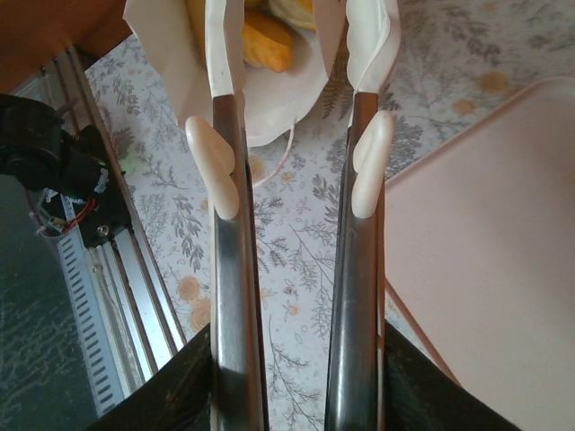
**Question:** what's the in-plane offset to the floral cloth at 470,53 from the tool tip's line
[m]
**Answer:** Right by 0.200 m; up by 0.062 m

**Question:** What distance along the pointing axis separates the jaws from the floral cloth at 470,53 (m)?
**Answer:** Approximately 0.360 m

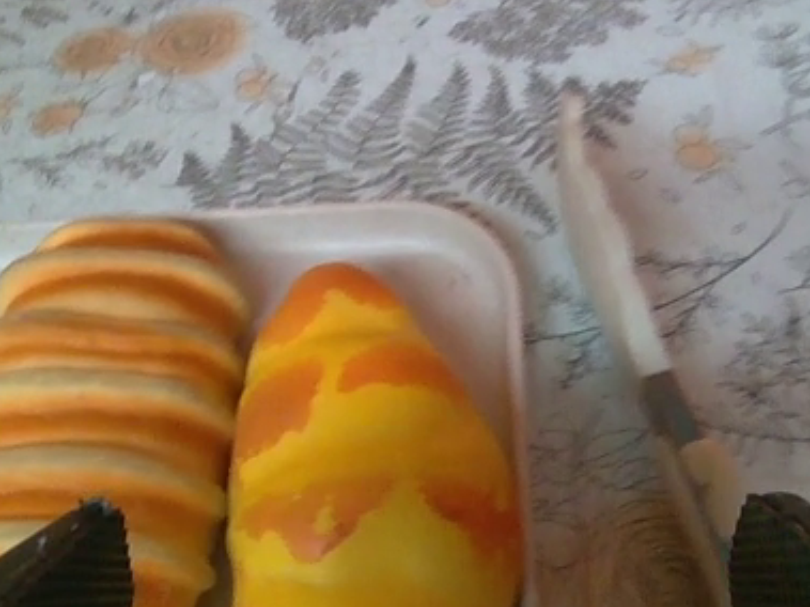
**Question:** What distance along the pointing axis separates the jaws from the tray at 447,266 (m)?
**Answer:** Approximately 0.139 m

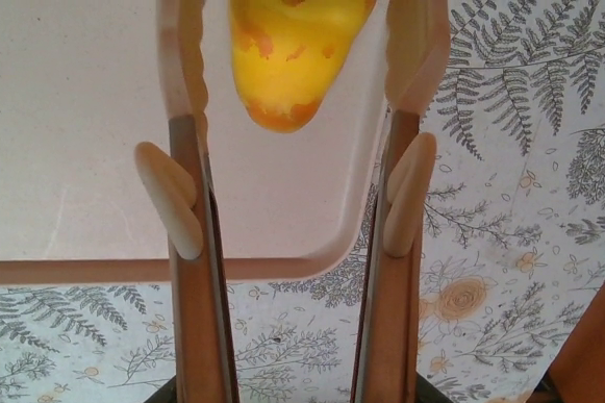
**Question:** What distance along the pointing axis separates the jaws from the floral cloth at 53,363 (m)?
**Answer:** Approximately 0.129 m

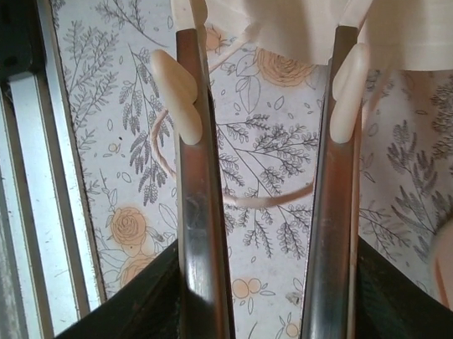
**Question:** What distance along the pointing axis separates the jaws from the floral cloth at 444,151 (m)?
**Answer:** Approximately 0.107 m

